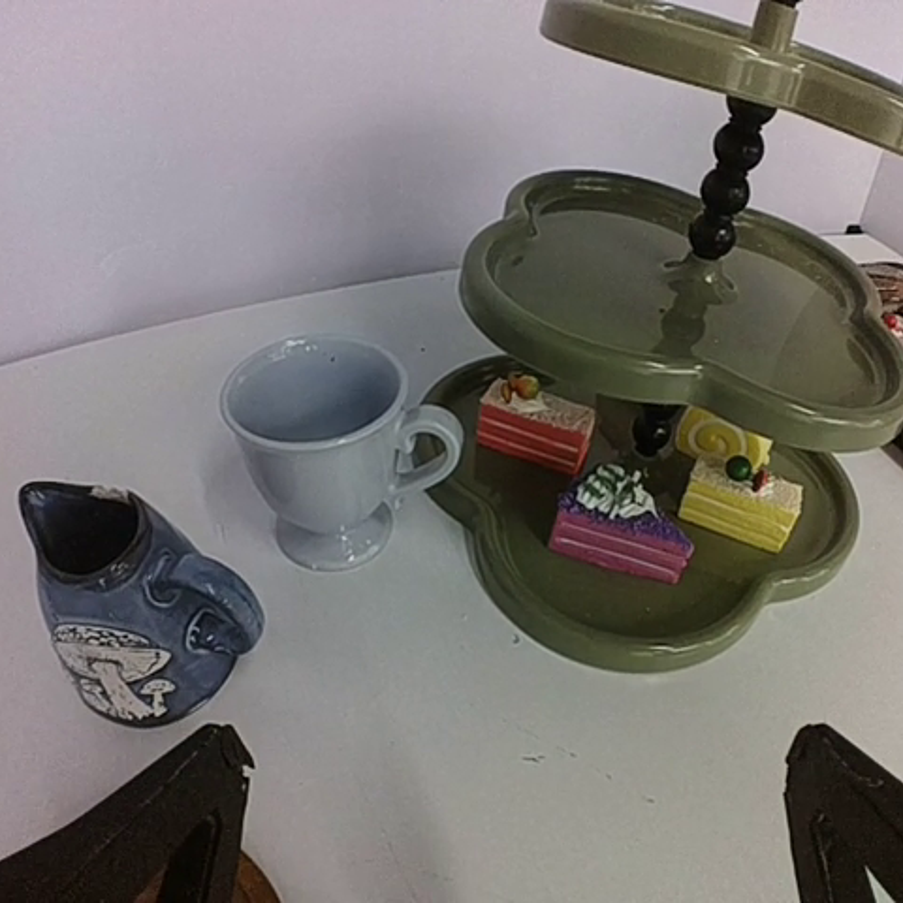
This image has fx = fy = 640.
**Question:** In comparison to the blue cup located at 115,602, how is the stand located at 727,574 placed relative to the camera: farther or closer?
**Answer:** farther

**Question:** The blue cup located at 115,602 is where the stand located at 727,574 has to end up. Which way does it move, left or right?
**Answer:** left

